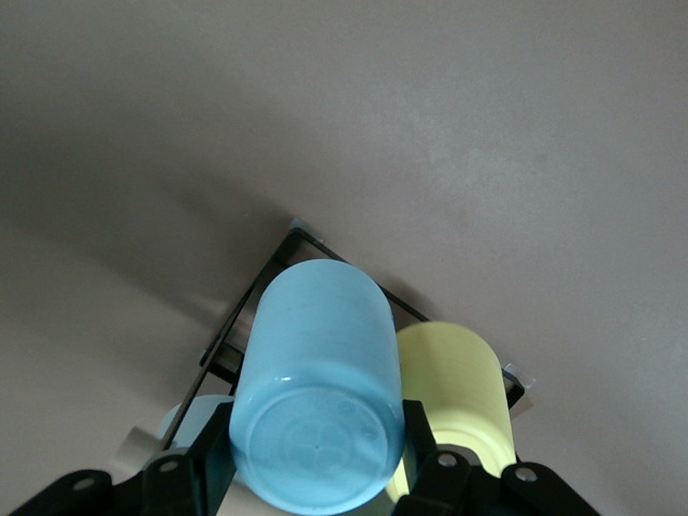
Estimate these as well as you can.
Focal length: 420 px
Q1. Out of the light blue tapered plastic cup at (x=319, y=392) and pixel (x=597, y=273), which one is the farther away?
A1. pixel (x=597, y=273)

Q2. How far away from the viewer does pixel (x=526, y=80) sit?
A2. roughly 27.9 cm

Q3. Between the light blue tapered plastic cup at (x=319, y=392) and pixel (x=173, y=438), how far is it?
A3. roughly 13.2 cm

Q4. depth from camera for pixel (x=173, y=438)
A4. roughly 21.7 cm

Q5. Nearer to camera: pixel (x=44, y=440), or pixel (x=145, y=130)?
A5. pixel (x=145, y=130)

